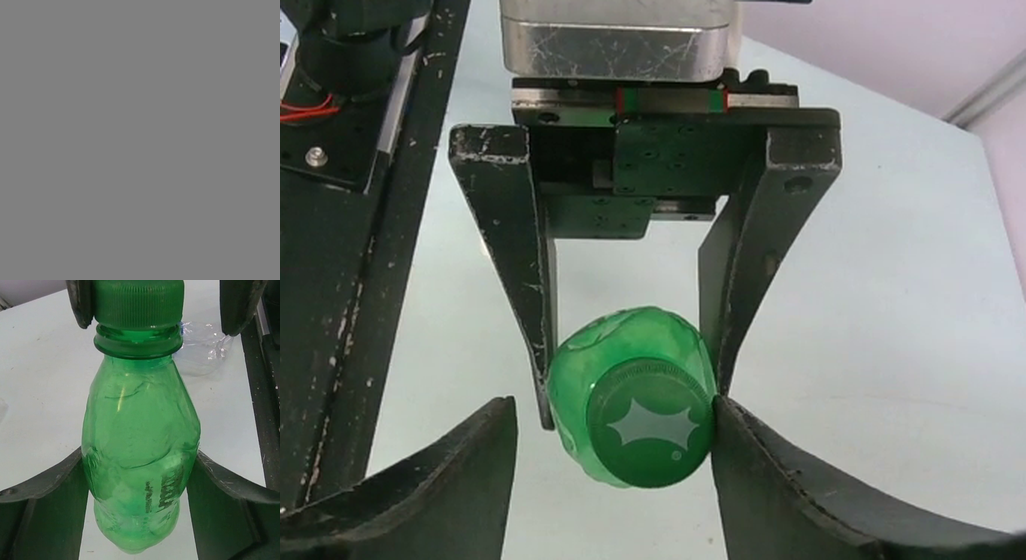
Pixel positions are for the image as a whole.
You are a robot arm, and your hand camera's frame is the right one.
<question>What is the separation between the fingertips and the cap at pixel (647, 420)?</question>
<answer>16 millimeters.</answer>
